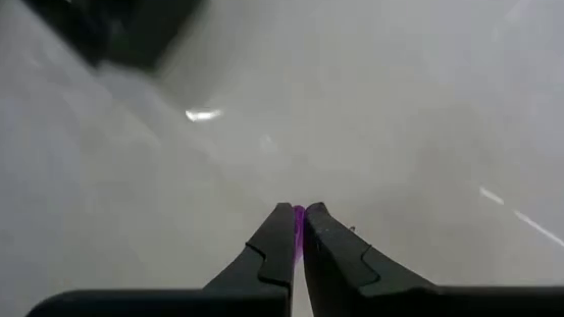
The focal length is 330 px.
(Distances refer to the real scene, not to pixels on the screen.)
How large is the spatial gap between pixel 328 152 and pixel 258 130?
0.052m

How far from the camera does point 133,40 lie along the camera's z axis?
0.227m

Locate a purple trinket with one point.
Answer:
(297, 221)

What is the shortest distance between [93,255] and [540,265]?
0.298 meters

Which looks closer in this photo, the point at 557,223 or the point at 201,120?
the point at 557,223

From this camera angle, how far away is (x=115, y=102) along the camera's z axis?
0.907 feet

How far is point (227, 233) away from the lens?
0.739 feet

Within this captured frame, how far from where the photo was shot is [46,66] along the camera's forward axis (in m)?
0.313

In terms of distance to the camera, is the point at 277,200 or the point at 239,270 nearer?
the point at 239,270

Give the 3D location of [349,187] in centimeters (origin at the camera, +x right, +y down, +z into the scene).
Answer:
(4.1, 1.8, 20.4)

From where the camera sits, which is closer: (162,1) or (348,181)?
(348,181)

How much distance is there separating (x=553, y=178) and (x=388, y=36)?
0.395 ft

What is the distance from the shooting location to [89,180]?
0.273 meters

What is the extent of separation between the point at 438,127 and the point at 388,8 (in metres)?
0.083

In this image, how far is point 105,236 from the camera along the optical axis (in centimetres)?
25.8

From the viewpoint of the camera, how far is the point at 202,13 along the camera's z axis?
0.262 metres

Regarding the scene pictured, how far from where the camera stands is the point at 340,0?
8.89 inches

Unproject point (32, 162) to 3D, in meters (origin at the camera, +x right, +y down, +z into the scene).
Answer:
(-0.232, 0.004, 0.300)
